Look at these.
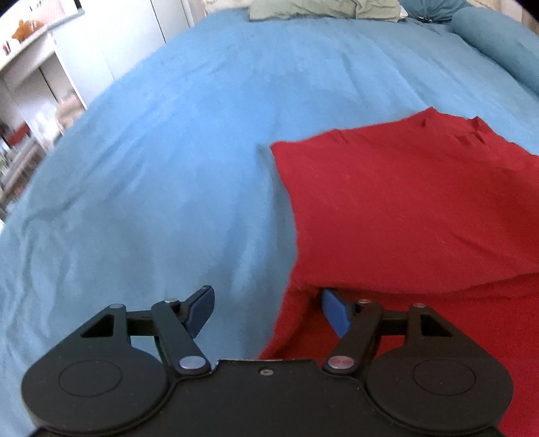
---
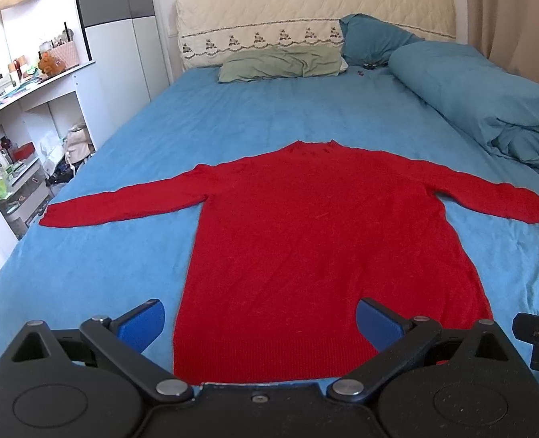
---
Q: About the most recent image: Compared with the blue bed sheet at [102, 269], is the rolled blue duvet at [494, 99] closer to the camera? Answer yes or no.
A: No.
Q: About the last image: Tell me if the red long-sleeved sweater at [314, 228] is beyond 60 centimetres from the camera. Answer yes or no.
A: No.
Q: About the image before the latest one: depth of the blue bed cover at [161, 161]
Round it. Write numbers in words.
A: Twenty-five centimetres.
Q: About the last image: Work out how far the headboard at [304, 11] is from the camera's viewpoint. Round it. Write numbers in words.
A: One hundred forty-eight centimetres.
